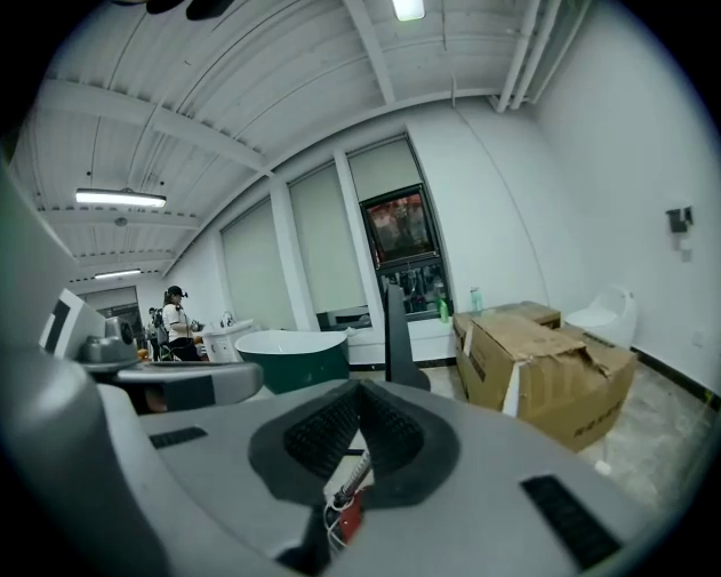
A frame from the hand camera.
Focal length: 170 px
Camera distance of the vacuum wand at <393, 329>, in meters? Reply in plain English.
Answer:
Measured from the camera, the vacuum wand at <393, 329> is 0.199 m away.
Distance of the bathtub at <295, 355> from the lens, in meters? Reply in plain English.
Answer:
The bathtub at <295, 355> is at a depth of 1.314 m.
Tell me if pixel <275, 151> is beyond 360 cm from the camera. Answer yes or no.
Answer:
No.
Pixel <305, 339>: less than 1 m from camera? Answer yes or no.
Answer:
No.
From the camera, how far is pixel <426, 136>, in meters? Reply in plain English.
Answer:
Relative to the camera, pixel <426, 136> sits at a depth of 1.336 m.
